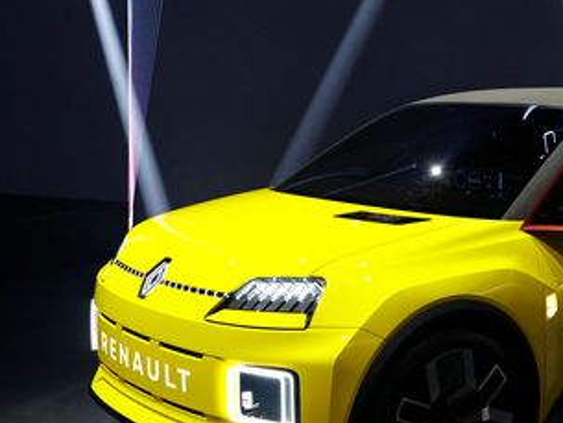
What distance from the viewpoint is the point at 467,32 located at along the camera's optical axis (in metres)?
8.98

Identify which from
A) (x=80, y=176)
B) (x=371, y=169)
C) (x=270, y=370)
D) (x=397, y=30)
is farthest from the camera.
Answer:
(x=80, y=176)

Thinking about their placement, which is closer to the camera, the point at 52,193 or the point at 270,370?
the point at 270,370

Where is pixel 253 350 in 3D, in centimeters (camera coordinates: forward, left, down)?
(373, 8, 41)

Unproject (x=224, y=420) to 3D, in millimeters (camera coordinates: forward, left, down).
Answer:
(3820, 177, 636)

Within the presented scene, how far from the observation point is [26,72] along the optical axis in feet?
37.6

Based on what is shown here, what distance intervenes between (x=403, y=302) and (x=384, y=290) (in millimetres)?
66

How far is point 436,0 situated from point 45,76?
13.4 feet

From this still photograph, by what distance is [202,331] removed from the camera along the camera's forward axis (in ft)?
12.6

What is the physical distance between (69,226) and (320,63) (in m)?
2.45

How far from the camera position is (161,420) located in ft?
13.2

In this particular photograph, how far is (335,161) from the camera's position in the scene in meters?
5.15

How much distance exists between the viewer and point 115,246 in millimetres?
9183

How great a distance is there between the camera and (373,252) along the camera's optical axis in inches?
151

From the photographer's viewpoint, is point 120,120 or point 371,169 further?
point 120,120

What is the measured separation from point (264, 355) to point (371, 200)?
1032 millimetres

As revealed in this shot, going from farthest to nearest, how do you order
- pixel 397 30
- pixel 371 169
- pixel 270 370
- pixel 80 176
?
pixel 80 176
pixel 397 30
pixel 371 169
pixel 270 370

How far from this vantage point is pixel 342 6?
951 centimetres

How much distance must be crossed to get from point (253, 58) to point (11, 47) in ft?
9.26

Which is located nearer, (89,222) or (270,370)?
(270,370)

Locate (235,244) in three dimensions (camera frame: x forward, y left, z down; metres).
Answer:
(4.10, 0.15, 0.11)

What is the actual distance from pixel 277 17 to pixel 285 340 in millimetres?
6462

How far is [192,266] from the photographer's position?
4066 mm
